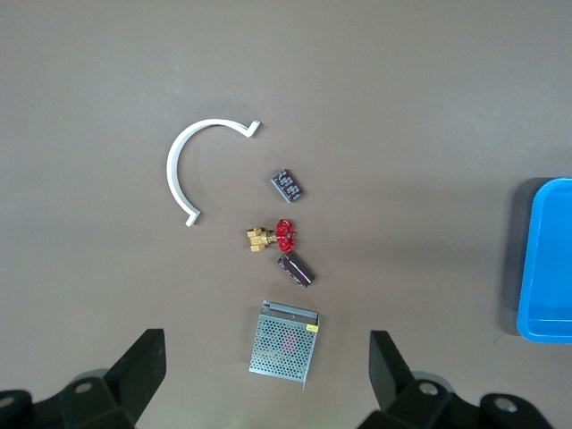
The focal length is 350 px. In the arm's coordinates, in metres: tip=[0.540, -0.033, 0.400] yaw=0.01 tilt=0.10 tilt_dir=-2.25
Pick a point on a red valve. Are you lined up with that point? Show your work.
Red valve: at (284, 228)
Going straight down, the gripper lands at: (298, 214)
Offset right in the picture: about -0.020 m
Offset up in the picture: about -0.016 m
Picture right, in the arm's axes = (cos(yaw), sin(yaw)) = (cos(0.01), sin(0.01)) = (1.000, 0.010)
Picture up, in the arm's axes = (-sin(yaw), cos(yaw)) = (-0.010, 1.000)
Move = offset right * picture right + offset up * picture up = -0.020 * (1.000, 0.010) + (-0.016) * (-0.010, 1.000) = (-0.020, -0.016) m
Goal = tip + move = (0.540, -0.033) + (-0.020, -0.016) = (0.520, -0.049) m
Length of the move = sqrt((-0.020)^2 + (-0.016)^2) = 0.026 m
Lined up (within 0.02 m)? 0.026 >= 0.02, so no
